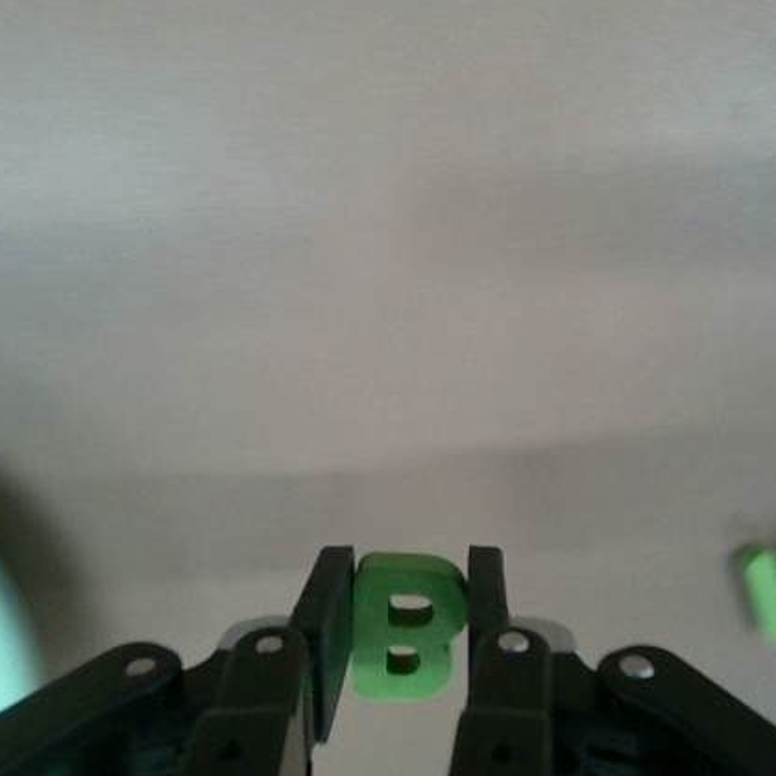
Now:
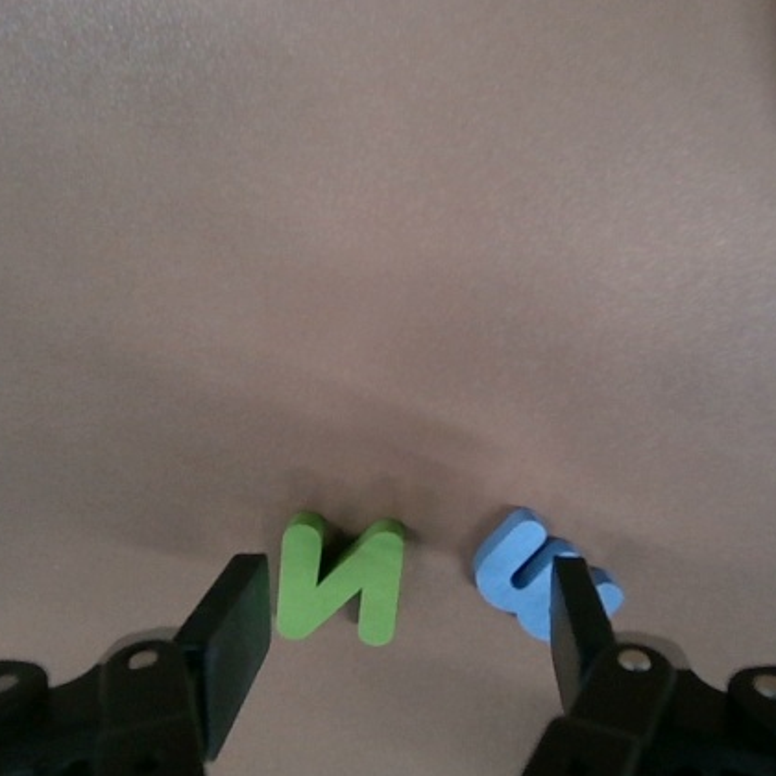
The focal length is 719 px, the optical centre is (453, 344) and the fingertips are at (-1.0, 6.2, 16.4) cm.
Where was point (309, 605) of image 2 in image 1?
out of view
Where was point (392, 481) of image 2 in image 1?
out of view
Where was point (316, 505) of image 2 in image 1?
[755, 537]
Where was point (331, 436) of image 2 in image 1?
[745, 483]
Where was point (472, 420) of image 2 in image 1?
out of view
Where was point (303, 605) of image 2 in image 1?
out of view
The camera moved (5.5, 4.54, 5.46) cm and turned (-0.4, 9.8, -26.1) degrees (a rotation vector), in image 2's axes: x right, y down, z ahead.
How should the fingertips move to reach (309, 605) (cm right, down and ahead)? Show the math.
Match in image 1: out of view, so can't triangulate
Depth ~ 17.8 cm
Right of the camera = (x - centre x) * depth / focal length = (309 - 453) * 17.8 / 719 = -3.6 cm
Down from the camera = (y - centre y) * depth / focal length = (605 - 344) * 17.8 / 719 = 6.5 cm
From the fingertips = (right, down, depth) - fingertips = (-3.6, 6.5, 17.8) - (-1.0, 6.2, 16.4) = (-2.6, 0.3, 1.4) cm
Would closing now pinch that exact spot? maybe
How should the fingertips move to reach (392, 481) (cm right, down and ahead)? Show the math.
Match in image 1: out of view, so can't triangulate
Depth ~ 18.1 cm
Right of the camera = (x - centre x) * depth / focal length = (392 - 453) * 18.1 / 719 = -1.5 cm
Down from the camera = (y - centre y) * depth / focal length = (481 - 344) * 18.1 / 719 = 3.4 cm
From the fingertips = (right, down, depth) - fingertips = (-1.5, 3.4, 18.1) - (-1.0, 6.2, 16.4) = (-0.5, -2.8, 1.7) cm
Would closing now pinch that exact spot? no
